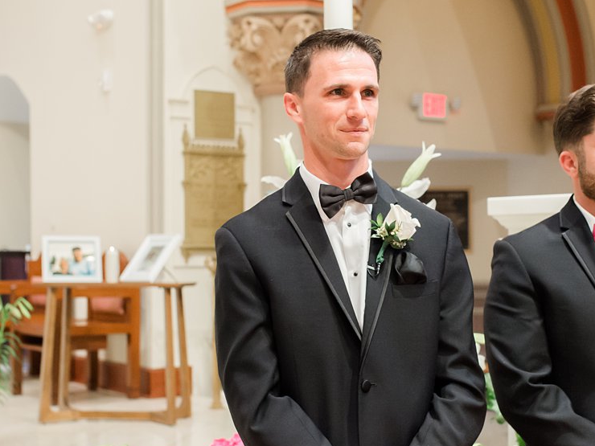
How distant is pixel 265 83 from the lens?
718 cm

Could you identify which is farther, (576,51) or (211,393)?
(576,51)

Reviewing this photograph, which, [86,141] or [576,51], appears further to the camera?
[576,51]

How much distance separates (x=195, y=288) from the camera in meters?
7.05

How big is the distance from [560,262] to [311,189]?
1.79 ft

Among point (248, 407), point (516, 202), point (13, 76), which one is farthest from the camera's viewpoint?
point (13, 76)

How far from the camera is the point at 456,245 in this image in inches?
73.0

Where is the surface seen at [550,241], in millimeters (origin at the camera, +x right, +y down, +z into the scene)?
(511, 37, 2008)

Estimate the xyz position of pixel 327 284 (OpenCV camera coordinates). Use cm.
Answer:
(5, 11, 173)

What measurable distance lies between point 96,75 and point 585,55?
492 centimetres

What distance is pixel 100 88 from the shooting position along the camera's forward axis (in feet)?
24.8

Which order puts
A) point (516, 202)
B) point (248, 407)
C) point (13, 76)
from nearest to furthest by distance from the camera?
point (248, 407)
point (516, 202)
point (13, 76)

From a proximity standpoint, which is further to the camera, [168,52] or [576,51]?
[576,51]

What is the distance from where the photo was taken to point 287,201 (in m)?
1.79

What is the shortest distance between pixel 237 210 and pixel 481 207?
4.15 metres

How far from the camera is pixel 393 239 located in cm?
173

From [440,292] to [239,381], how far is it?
1.29ft

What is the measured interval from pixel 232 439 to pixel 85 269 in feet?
13.1

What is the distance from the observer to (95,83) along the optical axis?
24.9ft

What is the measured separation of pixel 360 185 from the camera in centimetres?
176

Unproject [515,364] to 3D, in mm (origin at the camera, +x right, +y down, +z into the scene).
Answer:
(422, 274, 1919)

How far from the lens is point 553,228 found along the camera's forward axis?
2034mm

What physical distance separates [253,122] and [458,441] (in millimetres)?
5821
